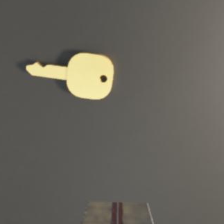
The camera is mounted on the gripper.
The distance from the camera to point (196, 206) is 7 inches.
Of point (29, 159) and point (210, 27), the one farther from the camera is point (29, 159).
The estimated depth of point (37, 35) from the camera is 6 inches.
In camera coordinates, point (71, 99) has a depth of 6 inches.
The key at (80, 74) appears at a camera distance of 6 inches.
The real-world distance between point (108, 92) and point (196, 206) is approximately 4 inches.
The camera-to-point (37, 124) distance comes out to 6 inches.
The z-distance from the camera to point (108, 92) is 6 inches.
